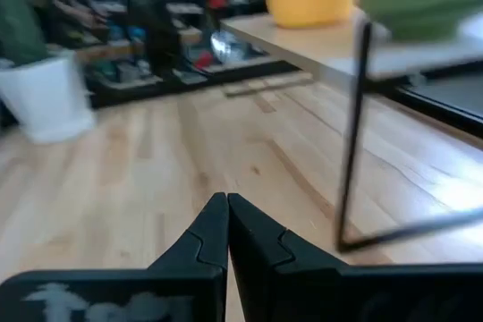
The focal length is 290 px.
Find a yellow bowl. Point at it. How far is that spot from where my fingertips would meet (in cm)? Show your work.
Where the fingertips would meet: pixel (233, 211), depth ≈ 10.9 cm
Yellow bowl: pixel (298, 13), depth ≈ 35.0 cm
Ahead = object depth - fingertip depth = 35.0 - 10.9 = 24.1 cm
Right of the fingertips ≈ 10.3 cm
Down from the fingertips ≈ -19.8 cm
Distance = √(ahead² + right² + down²) = √(24.1² + 10.3² + (-19.8)²) = 32.8 cm
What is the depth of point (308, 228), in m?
0.28
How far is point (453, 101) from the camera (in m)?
0.41
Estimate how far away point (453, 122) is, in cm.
39.3
